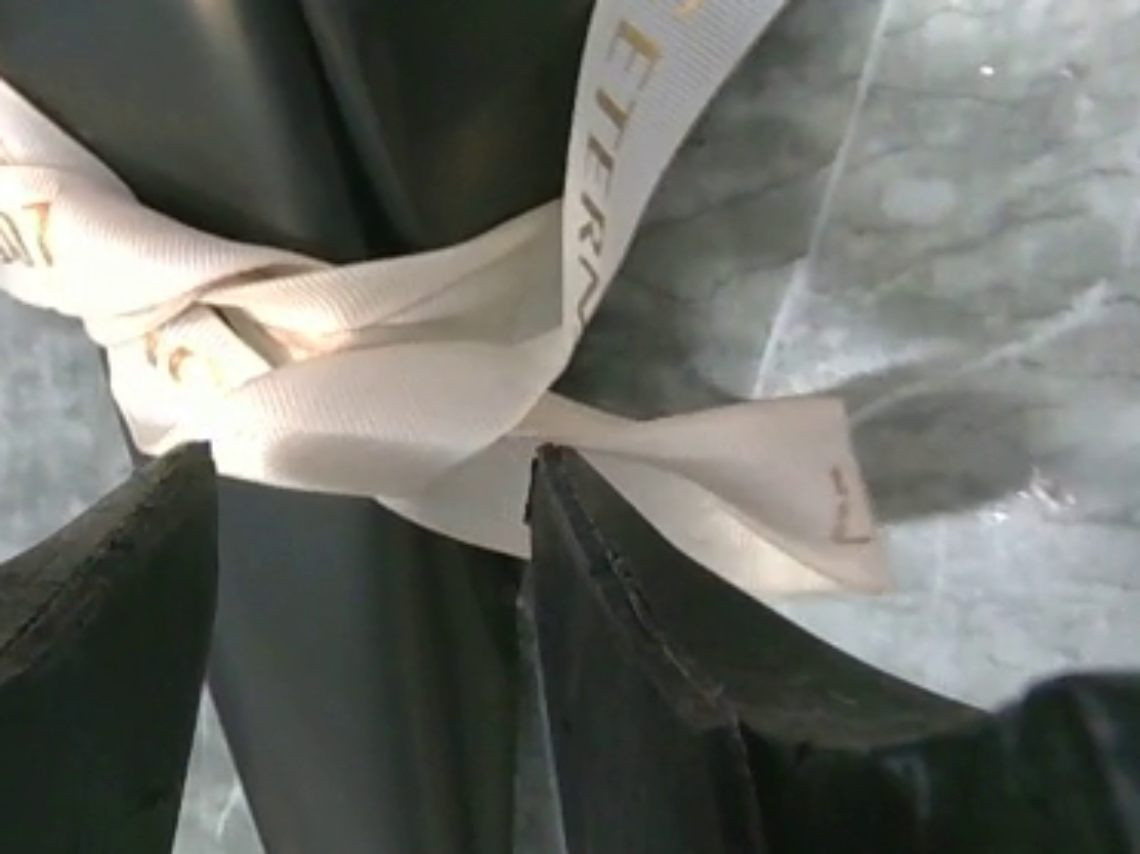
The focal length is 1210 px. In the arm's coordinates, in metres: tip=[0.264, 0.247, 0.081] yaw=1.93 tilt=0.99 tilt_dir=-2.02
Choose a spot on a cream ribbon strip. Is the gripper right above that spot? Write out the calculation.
Cream ribbon strip: at (385, 379)
Spot straight below the gripper: (417, 460)
Error right in the image ≈ -0.006 m
Error up in the image ≈ 0.010 m
Image right, in the arm's axes = (cos(yaw), sin(yaw)) = (cos(1.93), sin(1.93)) = (-0.352, 0.936)
Image up, in the arm's axes = (-sin(yaw), cos(yaw)) = (-0.936, -0.352)
Move = error right * image right + error up * image up = -0.006 * (-0.352, 0.936) + 0.010 * (-0.936, -0.352) = (-0.007, -0.009) m
New position = tip + move = (0.264, 0.247) + (-0.007, -0.009) = (0.257, 0.238) m
Distance to move = sqrt((-0.007)^2 + (-0.009)^2) = 0.011 m
Lined up (within 0.02 m)? 0.011 < 0.02, so yes
